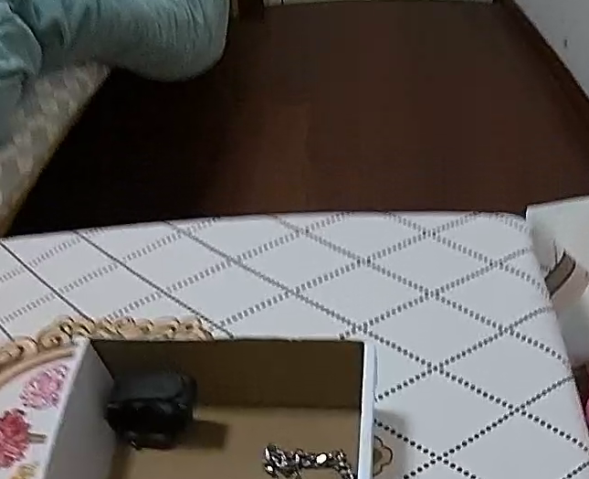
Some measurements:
depth check: the surface at (4,247) vs the surface at (278,424), which is farther Answer: the surface at (4,247)
Is the surface at (329,257) or is the surface at (346,162) the farther one from the camera? Answer: the surface at (346,162)
Which one is closer to the lens, the surface at (540,137) or the surface at (351,354), in this image? Answer: the surface at (351,354)
I want to know how far the surface at (488,116) is from the camera. Answer: 1.429m
what's the real distance the surface at (4,247) to the surface at (278,424) Answer: 0.364m
The surface at (351,354) is how far from the surface at (488,116)? Answer: 1.274m
Give an estimate of the distance between the surface at (346,162) and the surface at (329,257). Answer: 0.885m
